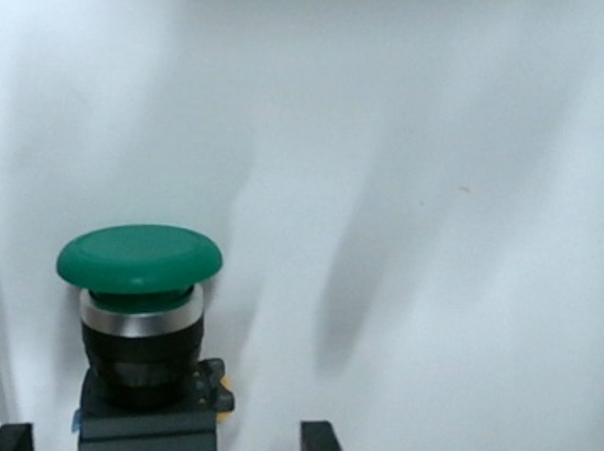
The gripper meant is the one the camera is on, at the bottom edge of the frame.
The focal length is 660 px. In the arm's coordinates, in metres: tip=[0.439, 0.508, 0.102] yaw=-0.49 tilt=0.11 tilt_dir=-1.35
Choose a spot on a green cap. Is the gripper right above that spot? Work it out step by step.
Green cap: at (139, 266)
Spot straight below the gripper: (164, 404)
Gap right in the picture ≈ -0.006 m
Gap up in the picture ≈ 0.040 m
Picture right, in the arm's axes = (cos(yaw), sin(yaw)) = (cos(-0.49), sin(-0.49)) = (0.882, -0.471)
Picture up, in the arm's axes = (-sin(yaw), cos(yaw)) = (0.471, 0.882)
Move = gap right × picture right + gap up × picture up = -0.006 × (0.882, -0.471) + 0.040 × (0.471, 0.882) = (0.014, 0.038) m
Target = tip + move = (0.439, 0.508) + (0.014, 0.038) = (0.453, 0.546) m
Length of the move = √(0.014² + 0.038²) = 0.040 m
Lined up (within 0.02 m)? 0.040 ≥ 0.02, so no
